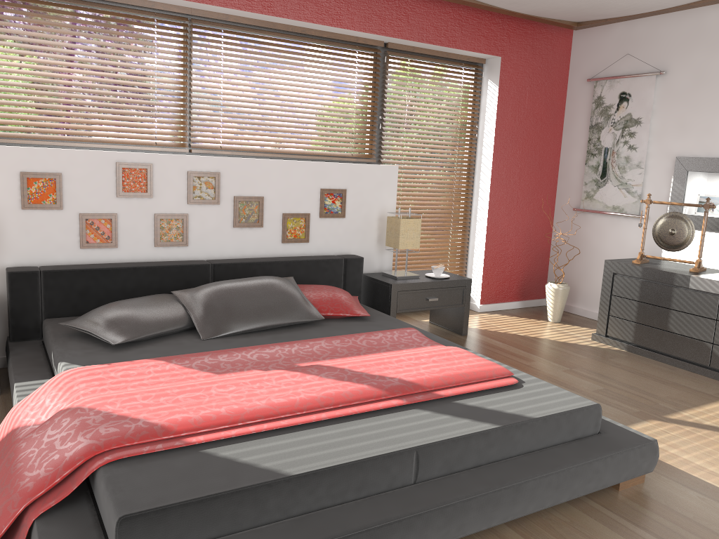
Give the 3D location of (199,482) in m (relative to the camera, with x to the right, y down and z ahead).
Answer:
(-0.45, 0.59, 1.74)

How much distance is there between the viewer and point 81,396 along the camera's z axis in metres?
2.24

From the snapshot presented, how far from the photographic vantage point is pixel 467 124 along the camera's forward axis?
16.9ft

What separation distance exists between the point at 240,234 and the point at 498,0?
239 centimetres

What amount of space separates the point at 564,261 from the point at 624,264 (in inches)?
45.7

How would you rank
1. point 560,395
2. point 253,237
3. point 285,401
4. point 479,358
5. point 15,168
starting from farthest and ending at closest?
point 253,237 → point 15,168 → point 479,358 → point 560,395 → point 285,401

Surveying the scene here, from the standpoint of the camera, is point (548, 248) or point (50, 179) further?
point (548, 248)

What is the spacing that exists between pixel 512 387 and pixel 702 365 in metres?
2.04

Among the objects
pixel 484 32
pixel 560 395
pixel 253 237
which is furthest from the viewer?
pixel 484 32

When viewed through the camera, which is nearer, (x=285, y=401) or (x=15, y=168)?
(x=285, y=401)

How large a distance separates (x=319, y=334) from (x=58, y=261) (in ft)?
5.03

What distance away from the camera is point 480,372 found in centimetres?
266

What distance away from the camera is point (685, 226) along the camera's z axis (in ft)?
13.9

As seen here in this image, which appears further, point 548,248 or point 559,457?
point 548,248

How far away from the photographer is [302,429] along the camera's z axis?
2.11 m

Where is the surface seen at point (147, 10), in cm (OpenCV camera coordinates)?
(-128, -157, 378)

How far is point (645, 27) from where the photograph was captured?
4.77 m

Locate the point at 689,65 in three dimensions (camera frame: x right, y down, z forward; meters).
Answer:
(2.38, -1.47, 4.49)

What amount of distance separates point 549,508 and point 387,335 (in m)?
1.17

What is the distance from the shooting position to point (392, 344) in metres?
3.05

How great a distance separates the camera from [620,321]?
4432 mm

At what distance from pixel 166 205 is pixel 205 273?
469 mm

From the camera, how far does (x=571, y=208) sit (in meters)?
5.44
